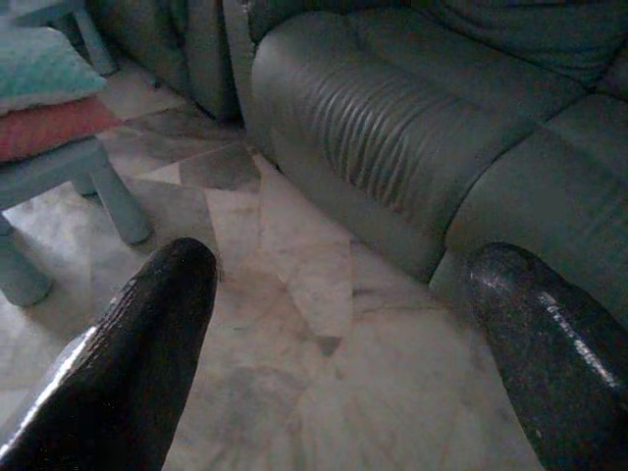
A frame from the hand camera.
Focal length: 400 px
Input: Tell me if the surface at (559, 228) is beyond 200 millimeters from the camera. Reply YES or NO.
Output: YES
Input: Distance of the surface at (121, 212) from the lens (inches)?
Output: That's 38.7 inches.
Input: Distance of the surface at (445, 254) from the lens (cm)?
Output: Depth: 78.9 centimeters.
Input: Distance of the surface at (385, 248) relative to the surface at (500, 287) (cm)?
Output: Just about 86.7 centimeters.
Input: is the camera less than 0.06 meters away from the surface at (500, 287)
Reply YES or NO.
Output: NO
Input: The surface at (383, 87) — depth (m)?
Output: It's about 0.742 meters away.
